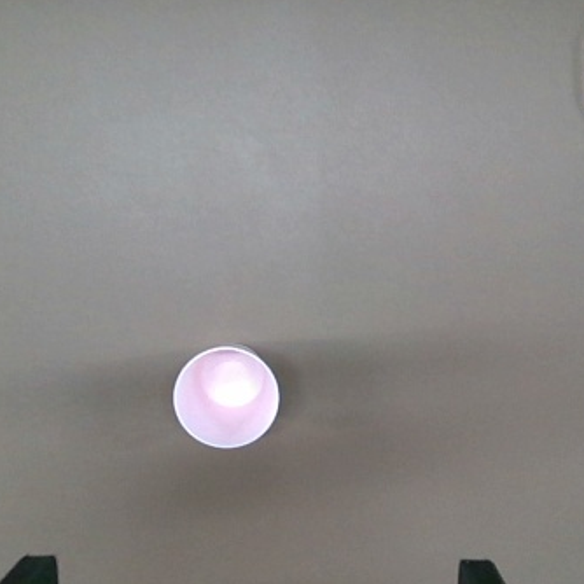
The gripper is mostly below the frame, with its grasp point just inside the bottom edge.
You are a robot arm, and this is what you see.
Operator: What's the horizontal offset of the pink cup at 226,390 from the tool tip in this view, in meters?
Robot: 0.057 m left, roughly.
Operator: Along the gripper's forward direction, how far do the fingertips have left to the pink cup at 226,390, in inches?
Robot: The pink cup at 226,390: 16.4 in.
